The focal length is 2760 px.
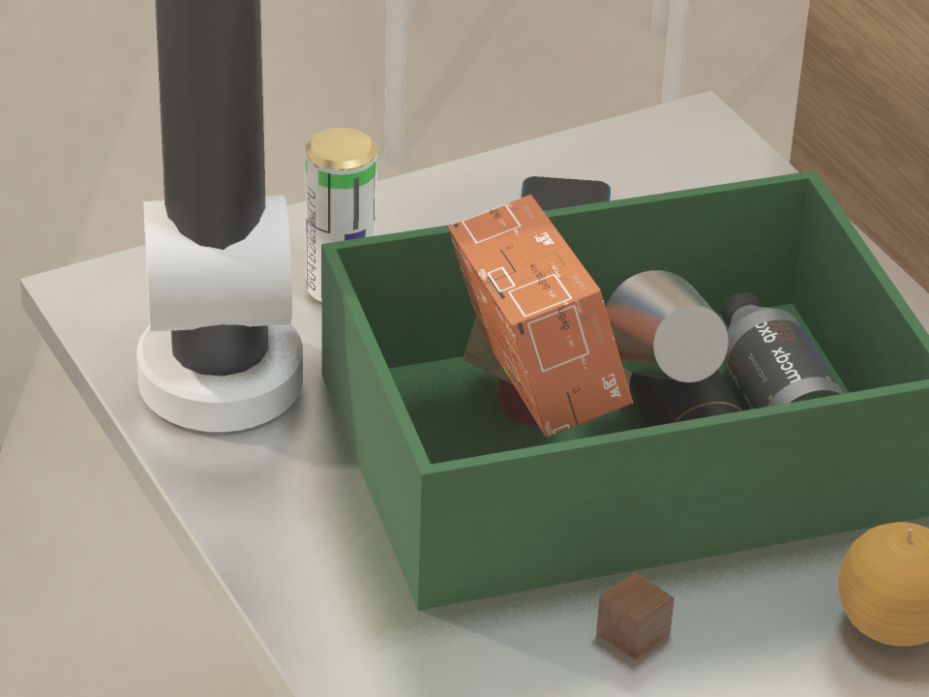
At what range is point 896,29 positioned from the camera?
89.40 inches

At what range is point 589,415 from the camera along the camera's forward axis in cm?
182.6

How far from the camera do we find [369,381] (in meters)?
1.89

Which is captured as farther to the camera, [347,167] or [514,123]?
[514,123]

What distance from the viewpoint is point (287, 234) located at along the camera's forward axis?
1929 mm

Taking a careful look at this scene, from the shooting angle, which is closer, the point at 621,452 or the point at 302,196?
the point at 621,452

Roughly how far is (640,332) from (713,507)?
0.423 ft

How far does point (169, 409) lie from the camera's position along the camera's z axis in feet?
6.50

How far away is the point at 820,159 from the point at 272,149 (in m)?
1.56

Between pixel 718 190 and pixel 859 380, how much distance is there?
0.17 meters

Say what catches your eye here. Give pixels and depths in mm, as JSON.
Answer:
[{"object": "block", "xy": [635, 616], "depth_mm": 1801}, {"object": "box", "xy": [541, 315], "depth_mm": 1782}]

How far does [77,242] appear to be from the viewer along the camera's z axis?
3.69 metres

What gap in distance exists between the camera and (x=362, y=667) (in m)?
1.81

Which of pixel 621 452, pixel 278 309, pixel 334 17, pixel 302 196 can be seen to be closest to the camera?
pixel 621 452

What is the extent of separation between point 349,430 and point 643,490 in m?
0.24

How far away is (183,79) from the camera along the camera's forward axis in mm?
1860

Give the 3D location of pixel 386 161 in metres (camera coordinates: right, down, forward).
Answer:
(-0.109, -0.262, 3.863)

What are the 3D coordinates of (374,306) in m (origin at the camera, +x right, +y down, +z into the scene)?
(-0.065, -0.031, 2.008)
